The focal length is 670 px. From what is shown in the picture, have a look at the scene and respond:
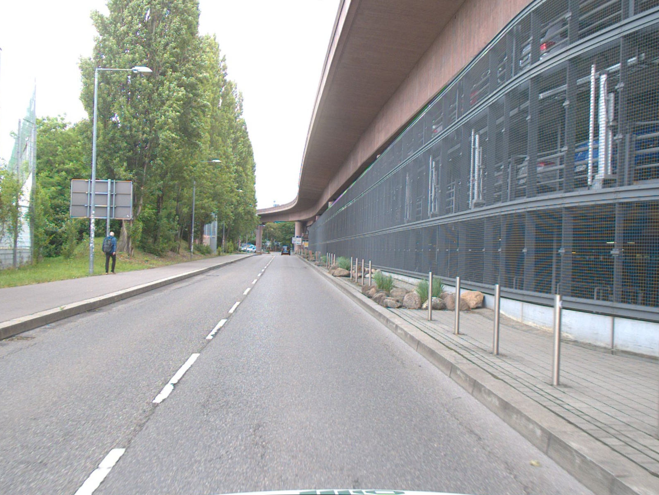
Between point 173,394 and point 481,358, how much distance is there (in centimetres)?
389

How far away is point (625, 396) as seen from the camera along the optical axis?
666cm

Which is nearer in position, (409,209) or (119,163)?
(409,209)

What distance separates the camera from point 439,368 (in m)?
8.70

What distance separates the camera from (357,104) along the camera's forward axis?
42.1 meters

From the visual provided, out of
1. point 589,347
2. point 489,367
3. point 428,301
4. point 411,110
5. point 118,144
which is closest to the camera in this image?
point 489,367

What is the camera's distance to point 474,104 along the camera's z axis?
58.0ft

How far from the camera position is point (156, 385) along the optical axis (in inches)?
292

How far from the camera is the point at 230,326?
1295 cm

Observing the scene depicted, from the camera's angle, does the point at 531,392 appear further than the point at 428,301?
No

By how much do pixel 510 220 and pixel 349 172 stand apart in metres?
48.8

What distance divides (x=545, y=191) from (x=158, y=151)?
30.8 m

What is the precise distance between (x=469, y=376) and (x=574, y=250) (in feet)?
18.5

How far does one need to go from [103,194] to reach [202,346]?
24.7 metres

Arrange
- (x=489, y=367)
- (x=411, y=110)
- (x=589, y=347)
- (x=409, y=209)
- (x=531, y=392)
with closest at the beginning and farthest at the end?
(x=531, y=392), (x=489, y=367), (x=589, y=347), (x=409, y=209), (x=411, y=110)

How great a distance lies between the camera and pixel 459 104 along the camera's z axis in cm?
1945

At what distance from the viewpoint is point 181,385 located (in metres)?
7.52

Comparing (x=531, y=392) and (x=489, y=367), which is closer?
(x=531, y=392)

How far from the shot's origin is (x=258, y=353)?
9.75 metres

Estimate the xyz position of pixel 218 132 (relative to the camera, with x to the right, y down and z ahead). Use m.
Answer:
(-12.04, -11.88, 71.62)

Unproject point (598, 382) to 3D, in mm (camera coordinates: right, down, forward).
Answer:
(2966, 1414, 7404)

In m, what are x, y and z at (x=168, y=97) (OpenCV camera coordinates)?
(-9.72, -8.62, 39.87)

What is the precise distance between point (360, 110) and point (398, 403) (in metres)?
38.7
